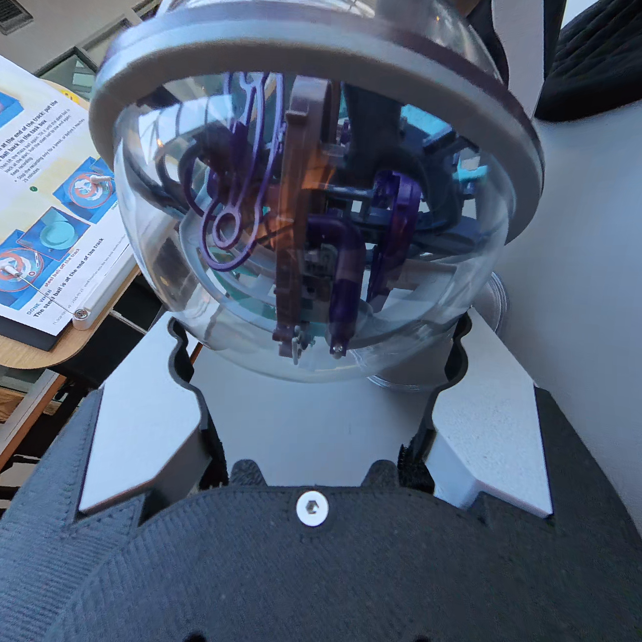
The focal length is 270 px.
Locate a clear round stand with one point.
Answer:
[493, 299]

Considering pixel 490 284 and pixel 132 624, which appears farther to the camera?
pixel 490 284

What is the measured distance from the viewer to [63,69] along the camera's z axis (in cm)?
323.3

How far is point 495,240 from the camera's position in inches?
3.30

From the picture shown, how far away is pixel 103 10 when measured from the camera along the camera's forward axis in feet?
11.51

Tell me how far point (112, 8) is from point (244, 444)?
19.843 ft

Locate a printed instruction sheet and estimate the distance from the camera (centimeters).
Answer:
(45, 194), 32.7 centimeters

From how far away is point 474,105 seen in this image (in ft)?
0.17

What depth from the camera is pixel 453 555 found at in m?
0.04

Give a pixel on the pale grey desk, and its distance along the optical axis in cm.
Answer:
(573, 278), 14.4 cm

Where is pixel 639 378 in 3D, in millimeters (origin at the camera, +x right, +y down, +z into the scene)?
(131, 23, 111)

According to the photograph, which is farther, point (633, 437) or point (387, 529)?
point (633, 437)

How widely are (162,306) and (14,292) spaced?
1.00 metres

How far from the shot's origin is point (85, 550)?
49 mm

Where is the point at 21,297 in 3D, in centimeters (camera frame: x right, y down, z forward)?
(-33.0, -2.6, 29.7)

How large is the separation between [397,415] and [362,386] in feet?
0.11

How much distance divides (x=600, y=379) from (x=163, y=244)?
0.18m

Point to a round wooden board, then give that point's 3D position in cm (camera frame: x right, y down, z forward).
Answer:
[41, 357], at (-30.8, 4.1, 29.8)

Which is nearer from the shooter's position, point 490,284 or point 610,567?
point 610,567

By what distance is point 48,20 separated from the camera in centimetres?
310.3

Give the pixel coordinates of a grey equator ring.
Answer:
[314,55]

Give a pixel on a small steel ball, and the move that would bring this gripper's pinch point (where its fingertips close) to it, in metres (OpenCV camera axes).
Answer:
(336, 347), offset (0.006, 0.024, -0.057)

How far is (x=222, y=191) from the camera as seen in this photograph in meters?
0.07
